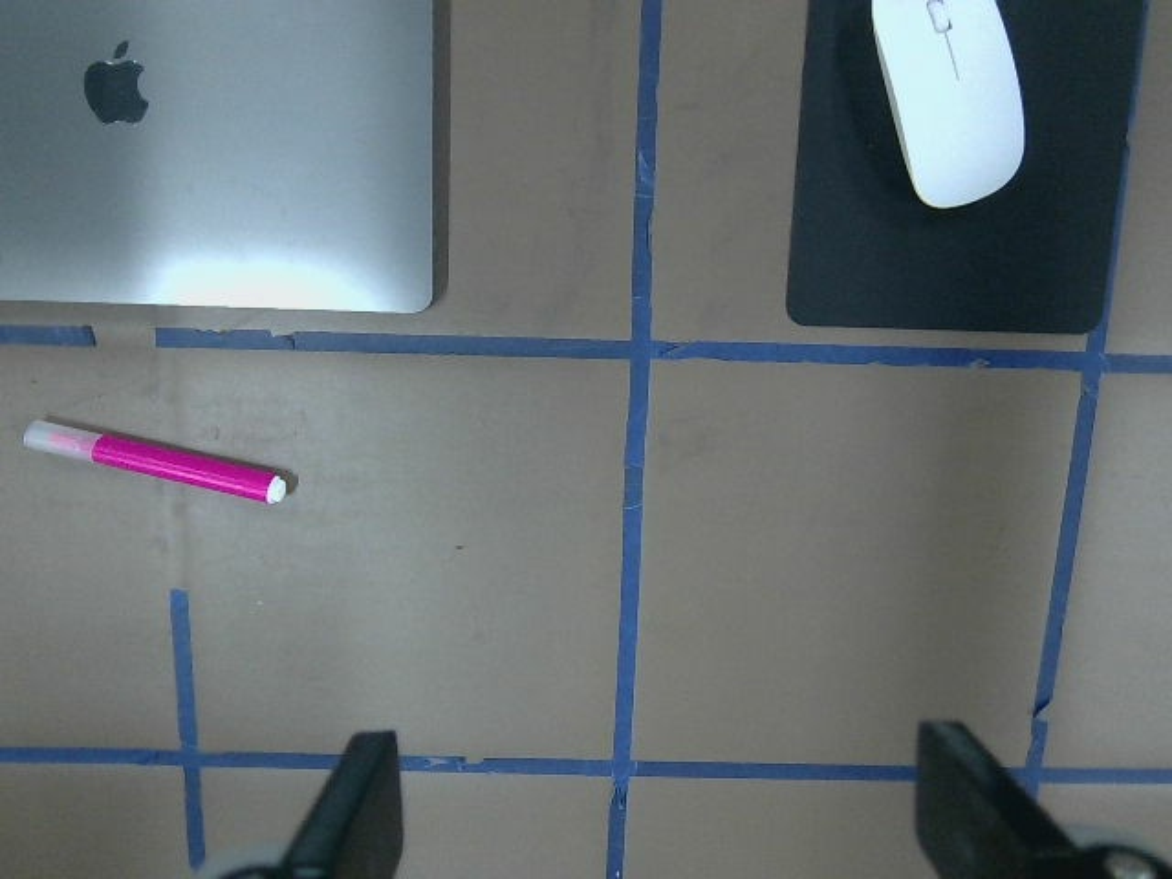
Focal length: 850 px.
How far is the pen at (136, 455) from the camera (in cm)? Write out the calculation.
Actual size: about 13.8 cm
Edge pixels: (25, 430), (286, 490)
Size in the image = sqrt((286 - 25)^2 + (490 - 430)^2) = 268 px
Depth = focal length * actual size / size in the image = 850 * 13.8 / 268 = 43.8 cm
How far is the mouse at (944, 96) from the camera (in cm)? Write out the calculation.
Actual size: about 6.1 cm
Edge pixels: (890, 109), (1019, 79)
Size in the image = sqrt((1019 - 890)^2 + (109 - 79)^2) = 132 px
Depth = focal length * actual size / size in the image = 850 * 6.1 / 132 = 39.3 cm
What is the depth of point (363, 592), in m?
0.47
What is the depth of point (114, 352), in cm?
44.0
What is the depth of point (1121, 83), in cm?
41.8
